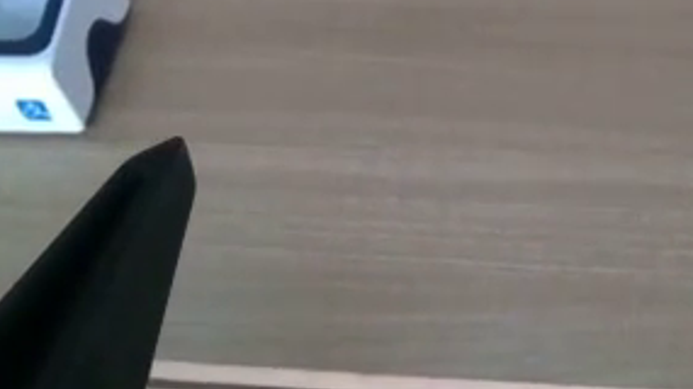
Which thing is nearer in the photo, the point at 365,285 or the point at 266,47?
the point at 365,285

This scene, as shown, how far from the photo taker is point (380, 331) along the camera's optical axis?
16.29 inches

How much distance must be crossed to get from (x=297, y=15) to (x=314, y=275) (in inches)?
7.72

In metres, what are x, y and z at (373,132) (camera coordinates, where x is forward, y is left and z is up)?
(0.480, -0.018, 0.038)

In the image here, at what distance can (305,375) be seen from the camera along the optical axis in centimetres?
41.3

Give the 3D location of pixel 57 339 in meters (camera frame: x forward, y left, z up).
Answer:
(0.087, 0.030, -0.015)

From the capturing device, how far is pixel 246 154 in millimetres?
485

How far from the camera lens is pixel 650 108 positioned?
0.462 metres

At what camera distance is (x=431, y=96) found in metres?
0.489

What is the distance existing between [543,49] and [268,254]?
0.215 metres

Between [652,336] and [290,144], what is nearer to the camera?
[652,336]

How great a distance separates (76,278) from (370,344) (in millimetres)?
326

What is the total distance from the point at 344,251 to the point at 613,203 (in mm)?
153

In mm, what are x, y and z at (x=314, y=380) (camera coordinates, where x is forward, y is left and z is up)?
(416, 15, -96)

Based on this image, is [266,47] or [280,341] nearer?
[280,341]

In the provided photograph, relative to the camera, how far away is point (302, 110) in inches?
19.58

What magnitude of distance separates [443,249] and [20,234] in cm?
24.3

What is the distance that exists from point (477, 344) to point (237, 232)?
0.150 meters

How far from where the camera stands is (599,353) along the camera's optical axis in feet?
1.287

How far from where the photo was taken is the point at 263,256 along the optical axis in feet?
1.465

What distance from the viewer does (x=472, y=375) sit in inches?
15.62
